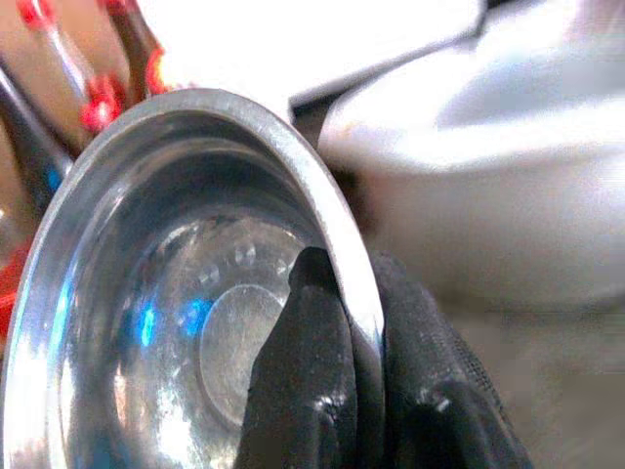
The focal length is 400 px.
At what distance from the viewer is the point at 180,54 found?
33.5 centimetres

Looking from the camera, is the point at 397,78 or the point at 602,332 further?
the point at 397,78

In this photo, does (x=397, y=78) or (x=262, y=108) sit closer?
(x=262, y=108)

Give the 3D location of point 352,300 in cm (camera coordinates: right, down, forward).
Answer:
(0.7, 1.2, 6.6)

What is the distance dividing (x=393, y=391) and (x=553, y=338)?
8.00 inches

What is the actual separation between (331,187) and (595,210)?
6.07 inches

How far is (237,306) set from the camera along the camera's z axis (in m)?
0.141

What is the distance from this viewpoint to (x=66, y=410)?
152 millimetres

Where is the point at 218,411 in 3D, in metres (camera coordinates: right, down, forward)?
(-0.033, 0.065, 0.140)

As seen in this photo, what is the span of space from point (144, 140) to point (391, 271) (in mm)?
92

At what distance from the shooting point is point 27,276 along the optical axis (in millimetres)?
150

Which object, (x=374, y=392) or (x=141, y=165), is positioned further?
(x=141, y=165)

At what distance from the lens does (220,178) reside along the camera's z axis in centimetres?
13.4

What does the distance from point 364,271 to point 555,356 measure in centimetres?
19.5

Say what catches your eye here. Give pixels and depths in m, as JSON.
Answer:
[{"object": "held steel bowl", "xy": [187, 283], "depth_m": 0.154}]

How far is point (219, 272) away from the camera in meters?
0.146

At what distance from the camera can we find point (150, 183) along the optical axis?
14.3 centimetres

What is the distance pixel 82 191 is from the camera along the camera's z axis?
140mm
